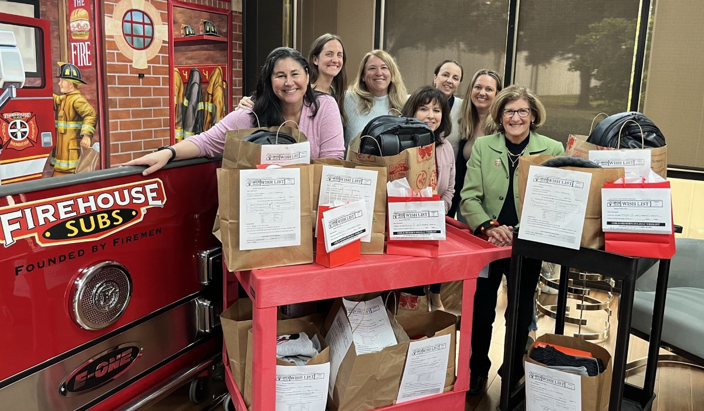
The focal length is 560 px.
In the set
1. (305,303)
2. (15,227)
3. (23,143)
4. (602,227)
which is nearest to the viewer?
(15,227)

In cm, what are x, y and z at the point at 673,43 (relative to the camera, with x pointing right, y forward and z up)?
(219, 380, 110)

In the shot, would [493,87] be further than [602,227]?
Yes

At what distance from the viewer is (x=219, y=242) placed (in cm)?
206

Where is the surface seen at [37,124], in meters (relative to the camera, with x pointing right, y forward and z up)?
(-1.47, 2.61, 0.38)

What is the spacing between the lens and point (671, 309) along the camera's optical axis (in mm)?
2207

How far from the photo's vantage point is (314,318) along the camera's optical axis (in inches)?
79.4

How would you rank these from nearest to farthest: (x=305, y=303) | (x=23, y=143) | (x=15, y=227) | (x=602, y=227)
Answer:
(x=15, y=227) → (x=602, y=227) → (x=305, y=303) → (x=23, y=143)

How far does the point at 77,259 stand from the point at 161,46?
80.6 inches

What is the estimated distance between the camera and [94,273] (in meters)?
1.60

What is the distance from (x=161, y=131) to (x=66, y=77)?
2.34 ft

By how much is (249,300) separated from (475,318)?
3.24ft

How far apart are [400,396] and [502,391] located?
386mm

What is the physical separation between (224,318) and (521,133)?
1343 mm

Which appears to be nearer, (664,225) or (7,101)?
(664,225)

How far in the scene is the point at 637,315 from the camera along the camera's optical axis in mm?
2188

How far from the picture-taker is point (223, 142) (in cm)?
207

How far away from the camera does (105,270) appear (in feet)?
5.41

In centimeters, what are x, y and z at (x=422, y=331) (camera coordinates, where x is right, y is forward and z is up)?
(26, 204, -46)

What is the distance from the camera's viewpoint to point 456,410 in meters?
1.95

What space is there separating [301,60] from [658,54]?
294 centimetres

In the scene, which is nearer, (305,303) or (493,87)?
(305,303)

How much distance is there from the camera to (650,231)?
160 centimetres
